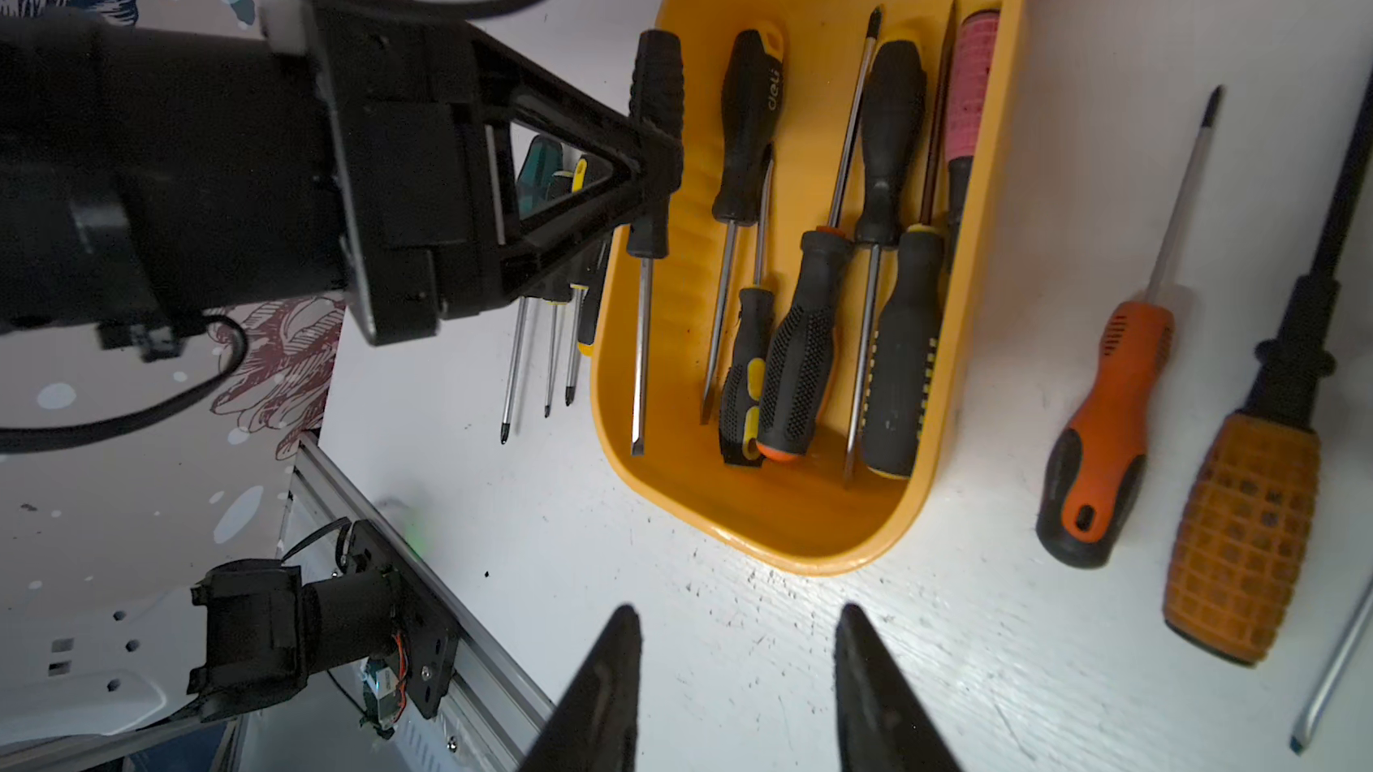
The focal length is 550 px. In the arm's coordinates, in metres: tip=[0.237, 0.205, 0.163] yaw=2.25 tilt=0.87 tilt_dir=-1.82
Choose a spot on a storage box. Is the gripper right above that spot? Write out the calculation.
Storage box: pixel (789, 549)
Where the gripper would land: (956, 524)
Error right in the image: about -0.039 m
Error up in the image: about -0.004 m
Image right, in the arm's axes = (cos(yaw), sin(yaw)) = (cos(2.25), sin(2.25)) = (-0.628, 0.778)
Image up, in the arm's axes = (-sin(yaw), cos(yaw)) = (-0.778, -0.628)
Move = error right * image right + error up * image up = -0.039 * (-0.628, 0.778) + (-0.004) * (-0.778, -0.628) = (0.028, -0.028) m
New position = tip + move = (0.237, 0.205) + (0.028, -0.028) = (0.265, 0.177) m
Distance to move = sqrt(0.028^2 + (-0.028)^2) = 0.040 m
Lined up (within 0.02 m)? 0.040 >= 0.02, so no
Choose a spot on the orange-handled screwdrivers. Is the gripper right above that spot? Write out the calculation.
Orange-handled screwdrivers: pixel (1105, 420)
Where the gripper would land: (956, 524)
Error right in the image: about 0.054 m
Error up in the image: about 0.037 m
Image right, in the arm's axes = (cos(yaw), sin(yaw)) = (cos(2.25), sin(2.25)) = (-0.628, 0.778)
Image up, in the arm's axes = (-sin(yaw), cos(yaw)) = (-0.778, -0.628)
Move = error right * image right + error up * image up = 0.054 * (-0.628, 0.778) + 0.037 * (-0.778, -0.628) = (-0.063, 0.019) m
New position = tip + move = (0.237, 0.205) + (-0.063, 0.019) = (0.174, 0.224) m
Distance to move = sqrt((-0.063)^2 + 0.019^2) = 0.066 m
Lined up (within 0.02 m)? 0.066 >= 0.02, so no
